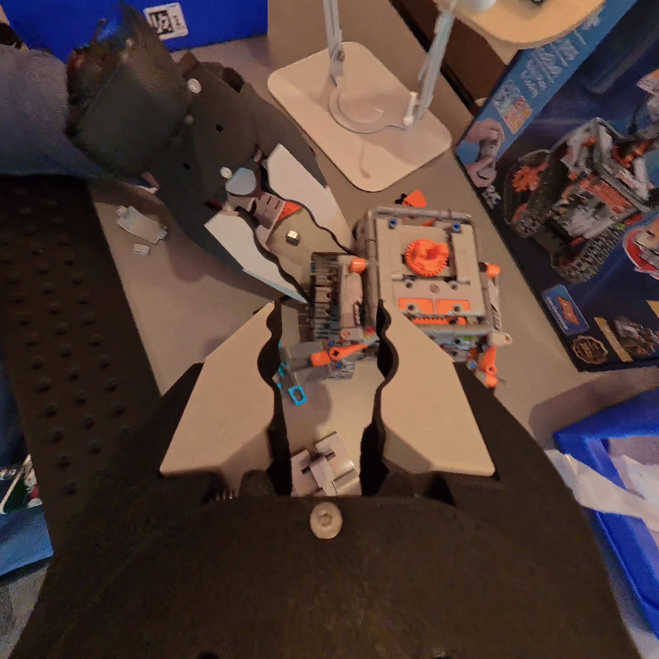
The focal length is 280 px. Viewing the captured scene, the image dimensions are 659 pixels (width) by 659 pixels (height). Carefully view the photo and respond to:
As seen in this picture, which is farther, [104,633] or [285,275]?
[285,275]

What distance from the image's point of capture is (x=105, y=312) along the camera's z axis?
254 millimetres

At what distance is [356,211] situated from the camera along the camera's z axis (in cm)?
33.4

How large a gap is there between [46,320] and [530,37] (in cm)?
44.5

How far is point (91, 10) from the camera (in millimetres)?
301

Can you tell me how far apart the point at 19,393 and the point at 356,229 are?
12.12 inches

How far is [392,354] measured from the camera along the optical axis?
0.322 ft

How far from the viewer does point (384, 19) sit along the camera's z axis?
0.43 meters

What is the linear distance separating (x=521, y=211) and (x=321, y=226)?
0.25m

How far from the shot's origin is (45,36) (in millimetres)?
303

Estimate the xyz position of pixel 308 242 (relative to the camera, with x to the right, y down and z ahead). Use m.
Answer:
(-0.024, -0.100, 0.317)

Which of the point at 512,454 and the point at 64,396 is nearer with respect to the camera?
the point at 512,454

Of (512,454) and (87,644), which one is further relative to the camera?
(512,454)

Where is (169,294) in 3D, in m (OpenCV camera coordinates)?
(-0.165, -0.036, 0.284)

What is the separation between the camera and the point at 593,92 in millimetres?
229

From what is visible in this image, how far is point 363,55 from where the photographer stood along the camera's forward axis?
39.8 cm

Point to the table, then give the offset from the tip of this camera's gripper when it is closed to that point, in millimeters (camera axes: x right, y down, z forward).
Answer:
(199, 321), offset (-132, 6, 128)

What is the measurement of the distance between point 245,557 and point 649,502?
31.5 cm
